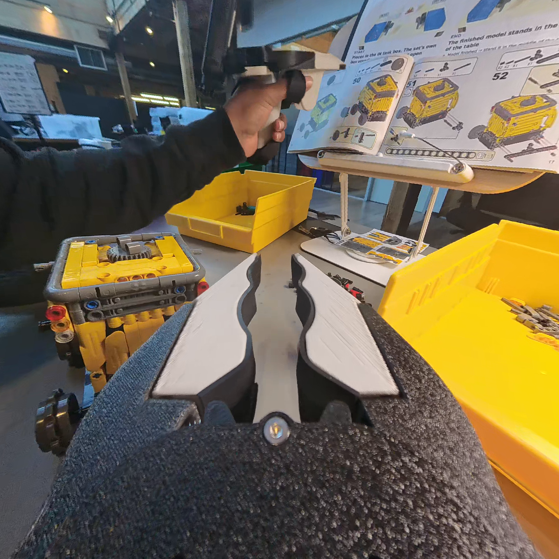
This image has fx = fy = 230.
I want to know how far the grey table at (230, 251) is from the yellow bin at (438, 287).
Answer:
Looks like 328 millimetres.
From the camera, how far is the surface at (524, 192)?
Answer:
The depth is 1599 millimetres.
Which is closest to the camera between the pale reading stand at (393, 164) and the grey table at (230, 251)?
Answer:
the pale reading stand
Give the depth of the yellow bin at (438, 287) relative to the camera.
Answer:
Around 240 millimetres.
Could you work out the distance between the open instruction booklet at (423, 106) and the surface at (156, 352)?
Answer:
Somewhere around 406 millimetres.
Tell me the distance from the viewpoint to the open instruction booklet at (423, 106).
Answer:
Its depth is about 304 millimetres.
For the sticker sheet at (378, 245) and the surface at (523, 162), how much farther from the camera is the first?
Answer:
Something like 220 millimetres.
